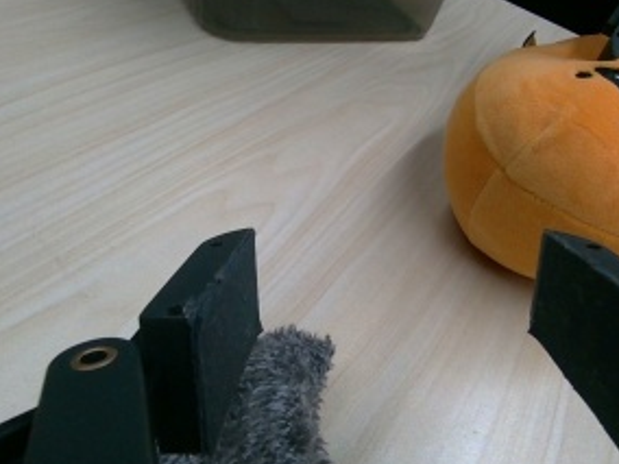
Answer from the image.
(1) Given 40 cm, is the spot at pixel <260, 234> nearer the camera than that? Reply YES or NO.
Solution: YES
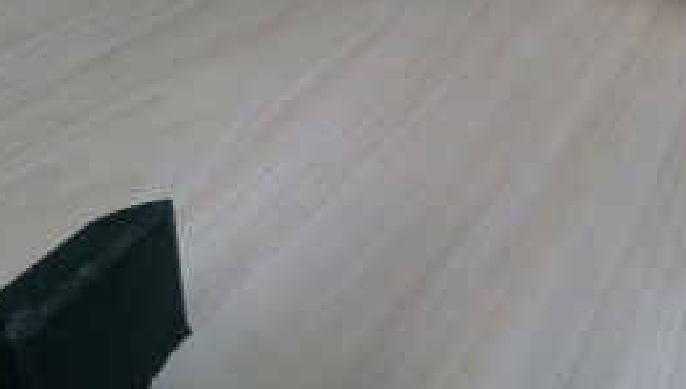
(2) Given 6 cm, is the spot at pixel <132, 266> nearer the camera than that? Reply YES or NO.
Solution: NO
